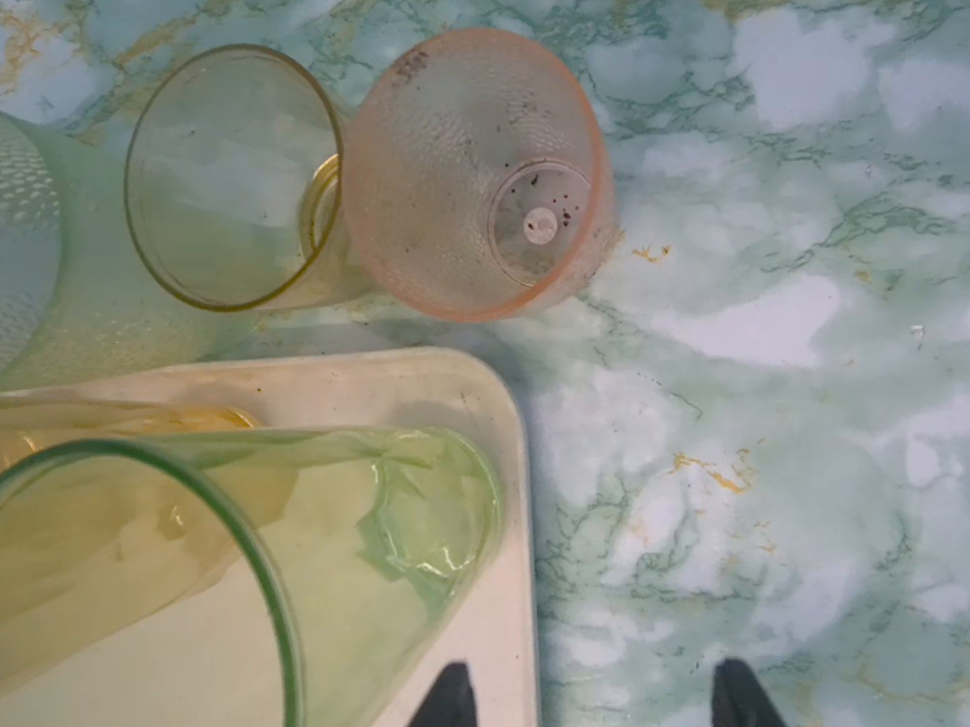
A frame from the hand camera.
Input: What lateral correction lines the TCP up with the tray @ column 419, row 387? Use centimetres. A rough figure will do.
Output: 6 to the left
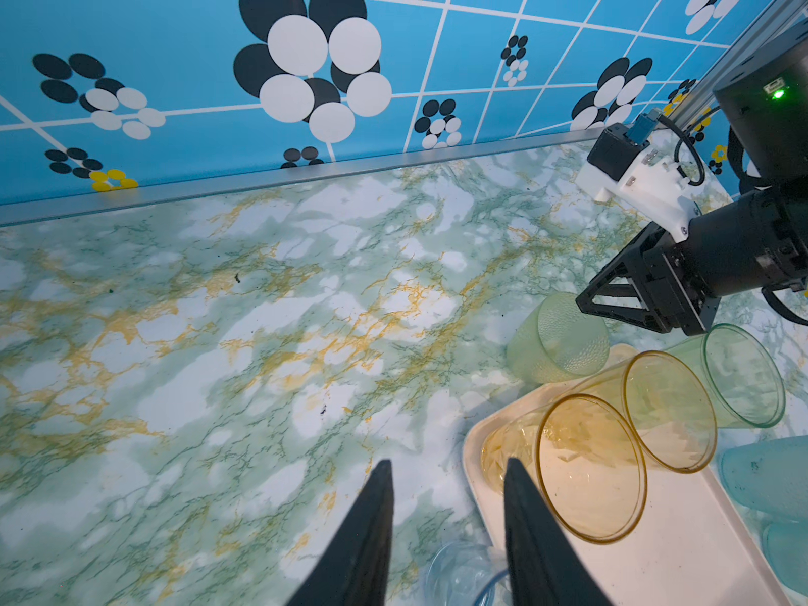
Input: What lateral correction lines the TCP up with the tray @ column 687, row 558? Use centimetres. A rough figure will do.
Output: 26 to the right
